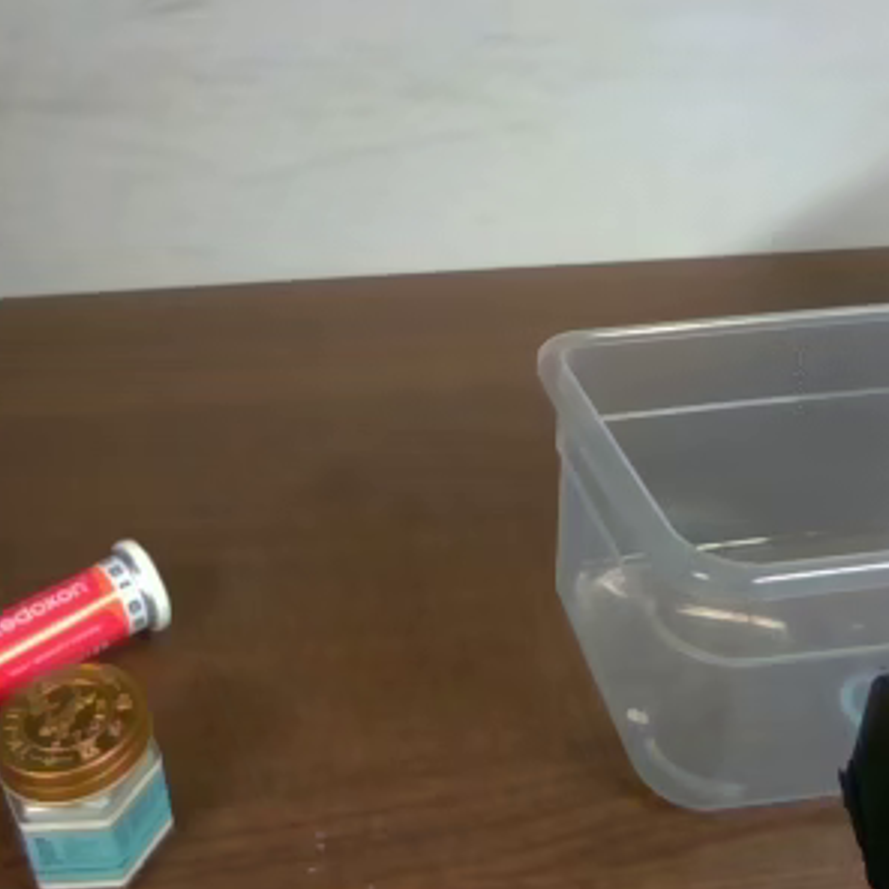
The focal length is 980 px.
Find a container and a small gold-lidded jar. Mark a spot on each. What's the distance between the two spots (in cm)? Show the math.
Container: at (863, 479), depth ≈ 37.5 cm
Small gold-lidded jar: at (76, 758), depth ≈ 24.3 cm
Offset in the image plane ≈ 26.7 cm
Depth offset = 37.5 − 24.3 = 13.2 cm
Distance = √(offset in the image plane² + depth offset²) = √(26.7² + 13.2²) = 29.8 cm
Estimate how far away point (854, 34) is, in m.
0.589
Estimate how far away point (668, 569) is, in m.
0.229
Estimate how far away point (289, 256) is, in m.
0.618
